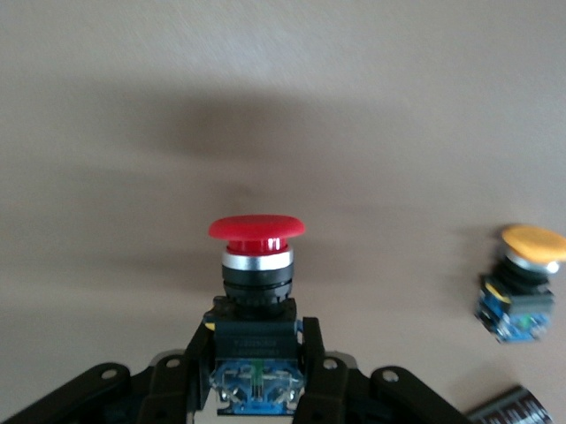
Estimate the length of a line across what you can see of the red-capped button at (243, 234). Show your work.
Real span ≈ 3.6 cm
Opposite edges: (210, 234), (298, 234)
Span in pixels = 298 − 210 = 88 px
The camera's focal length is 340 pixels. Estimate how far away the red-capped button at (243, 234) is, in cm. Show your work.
Distance from the camera = focal length × real span / span in pixels = 340 × 3.6 / 88 = 13.9 cm
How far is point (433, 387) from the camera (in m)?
0.29
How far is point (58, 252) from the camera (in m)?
0.21
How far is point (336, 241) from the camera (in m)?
0.23
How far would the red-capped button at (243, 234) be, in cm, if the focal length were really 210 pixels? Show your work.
Distance from the camera = focal length × real span / span in pixels = 210 × 3.6 / 88 = 8.6 cm
